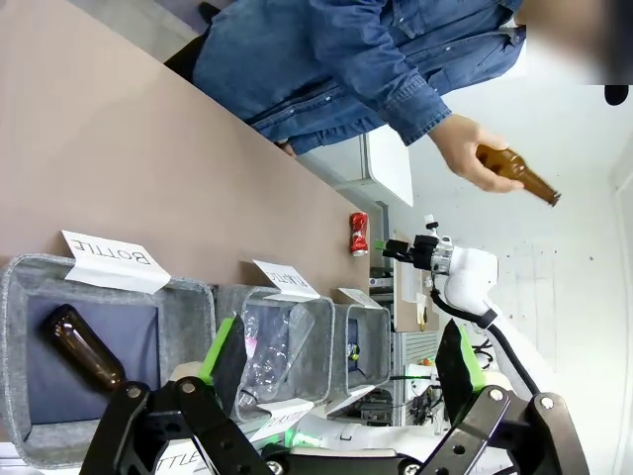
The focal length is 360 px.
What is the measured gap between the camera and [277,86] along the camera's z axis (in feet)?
2.040

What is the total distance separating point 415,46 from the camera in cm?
53.3

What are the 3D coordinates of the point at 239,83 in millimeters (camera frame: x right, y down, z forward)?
(-162, -333, 625)

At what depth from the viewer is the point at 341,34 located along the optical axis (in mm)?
460

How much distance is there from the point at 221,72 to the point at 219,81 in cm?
2.1

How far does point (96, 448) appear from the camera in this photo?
0.067 metres

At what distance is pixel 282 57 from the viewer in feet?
1.869

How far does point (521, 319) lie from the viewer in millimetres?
2705

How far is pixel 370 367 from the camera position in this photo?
38.76 inches

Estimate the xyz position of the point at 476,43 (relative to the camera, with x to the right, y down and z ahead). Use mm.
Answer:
(272, -378, 518)

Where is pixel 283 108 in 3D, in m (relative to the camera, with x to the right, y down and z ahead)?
(-0.081, -0.297, 0.676)

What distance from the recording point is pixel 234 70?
0.606 meters

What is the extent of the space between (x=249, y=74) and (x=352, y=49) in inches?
8.99

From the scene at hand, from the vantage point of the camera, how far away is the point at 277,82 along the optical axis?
61.2cm
